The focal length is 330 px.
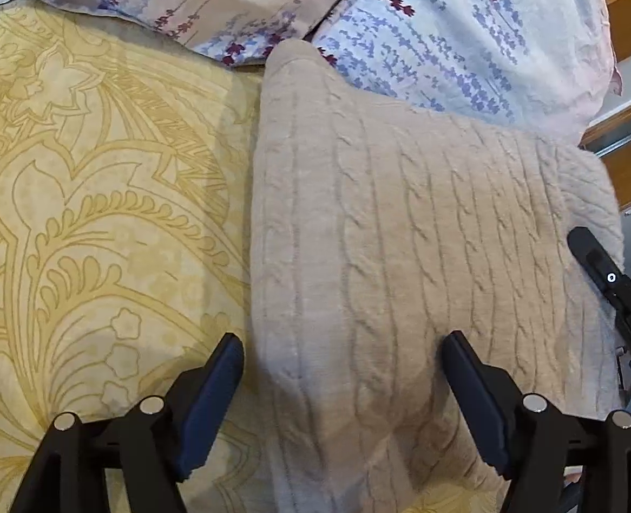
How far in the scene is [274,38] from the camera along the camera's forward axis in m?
0.189

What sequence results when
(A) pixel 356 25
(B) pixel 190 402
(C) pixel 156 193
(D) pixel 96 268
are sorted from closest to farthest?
(B) pixel 190 402 → (D) pixel 96 268 → (C) pixel 156 193 → (A) pixel 356 25

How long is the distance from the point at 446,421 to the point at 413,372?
0.029 meters

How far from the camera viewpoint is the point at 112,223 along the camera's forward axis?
11.3cm

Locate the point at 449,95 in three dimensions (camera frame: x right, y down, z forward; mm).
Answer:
(106, -131, 231)

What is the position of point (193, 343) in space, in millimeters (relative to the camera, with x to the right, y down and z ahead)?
(-48, 34, 120)

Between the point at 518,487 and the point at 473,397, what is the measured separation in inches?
1.59

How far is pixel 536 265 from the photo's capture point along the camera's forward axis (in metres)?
0.150

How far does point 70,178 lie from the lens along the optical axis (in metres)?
0.105

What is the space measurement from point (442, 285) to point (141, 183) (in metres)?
0.135

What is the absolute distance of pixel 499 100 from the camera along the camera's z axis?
23.8 centimetres

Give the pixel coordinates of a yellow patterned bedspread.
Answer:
(48, 226)

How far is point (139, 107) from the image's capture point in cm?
13.8

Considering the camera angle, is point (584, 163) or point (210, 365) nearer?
point (210, 365)

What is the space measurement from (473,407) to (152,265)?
0.123 meters

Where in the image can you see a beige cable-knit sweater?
(400, 280)

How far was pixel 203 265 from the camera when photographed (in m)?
0.137

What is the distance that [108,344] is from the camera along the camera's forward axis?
0.314 ft

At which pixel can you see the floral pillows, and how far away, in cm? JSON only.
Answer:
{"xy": [454, 10], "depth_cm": 18.1}

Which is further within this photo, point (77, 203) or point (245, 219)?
point (245, 219)
